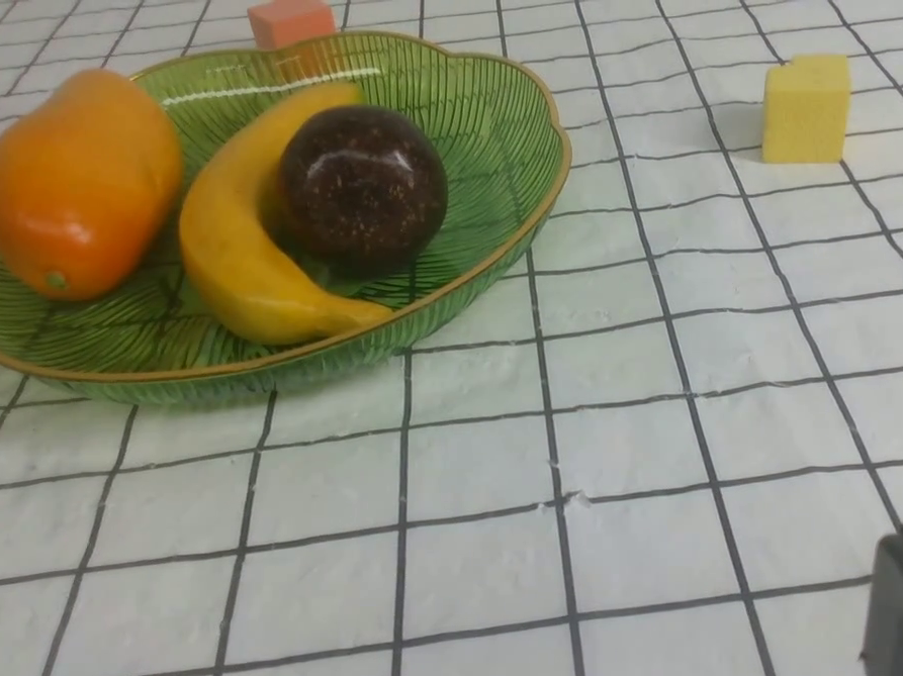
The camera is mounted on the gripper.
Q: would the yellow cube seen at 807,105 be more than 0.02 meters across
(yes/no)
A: yes
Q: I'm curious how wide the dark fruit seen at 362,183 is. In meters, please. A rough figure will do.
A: 0.06
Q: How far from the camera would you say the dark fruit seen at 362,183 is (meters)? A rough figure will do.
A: 0.33
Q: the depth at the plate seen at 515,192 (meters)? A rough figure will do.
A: 0.39
